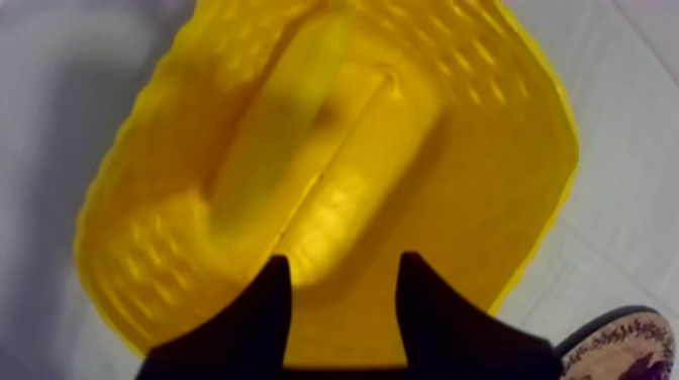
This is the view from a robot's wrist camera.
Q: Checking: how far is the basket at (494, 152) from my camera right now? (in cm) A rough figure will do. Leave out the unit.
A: 22
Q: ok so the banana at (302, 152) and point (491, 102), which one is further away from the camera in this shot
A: banana at (302, 152)
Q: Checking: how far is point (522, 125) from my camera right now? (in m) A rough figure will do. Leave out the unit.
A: 0.20
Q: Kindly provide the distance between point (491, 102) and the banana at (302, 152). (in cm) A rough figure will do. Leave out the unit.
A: 12
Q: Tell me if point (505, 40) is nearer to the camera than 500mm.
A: Yes
